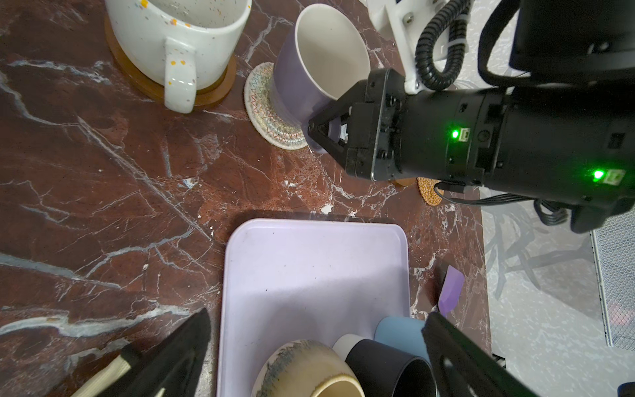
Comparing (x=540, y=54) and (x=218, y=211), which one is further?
(x=218, y=211)

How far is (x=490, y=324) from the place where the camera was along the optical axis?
2.161ft

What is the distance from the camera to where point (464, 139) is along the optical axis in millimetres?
128

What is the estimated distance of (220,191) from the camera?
9.35 inches

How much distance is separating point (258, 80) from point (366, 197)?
22.5cm

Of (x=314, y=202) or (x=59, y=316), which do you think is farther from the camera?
(x=314, y=202)

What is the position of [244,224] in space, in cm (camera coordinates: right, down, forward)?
(-7.6, 2.5, 23.4)

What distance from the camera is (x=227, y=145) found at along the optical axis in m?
0.247

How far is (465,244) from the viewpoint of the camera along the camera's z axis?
0.562 metres

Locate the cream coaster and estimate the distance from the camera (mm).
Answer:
[264, 113], 269 mm

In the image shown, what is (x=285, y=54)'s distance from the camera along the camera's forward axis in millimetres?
205

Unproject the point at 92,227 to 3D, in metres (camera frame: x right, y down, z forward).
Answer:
(-0.181, 0.021, 0.179)

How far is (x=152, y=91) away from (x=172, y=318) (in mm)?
194

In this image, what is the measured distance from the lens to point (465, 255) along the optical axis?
1.821 ft

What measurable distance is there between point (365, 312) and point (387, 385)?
123 millimetres

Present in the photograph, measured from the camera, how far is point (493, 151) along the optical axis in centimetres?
12.2

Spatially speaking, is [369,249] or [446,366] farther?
[369,249]

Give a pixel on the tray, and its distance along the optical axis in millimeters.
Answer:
(309,268), 289 millimeters

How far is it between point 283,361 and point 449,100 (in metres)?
0.238
